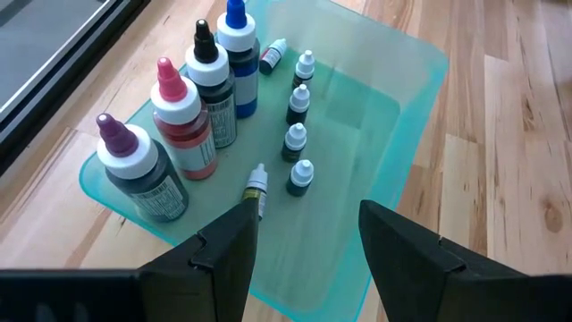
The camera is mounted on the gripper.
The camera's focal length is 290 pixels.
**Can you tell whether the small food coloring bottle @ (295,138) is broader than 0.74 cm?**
Yes

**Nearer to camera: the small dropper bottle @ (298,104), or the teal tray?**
The small dropper bottle

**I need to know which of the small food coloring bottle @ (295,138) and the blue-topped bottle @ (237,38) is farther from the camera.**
The small food coloring bottle

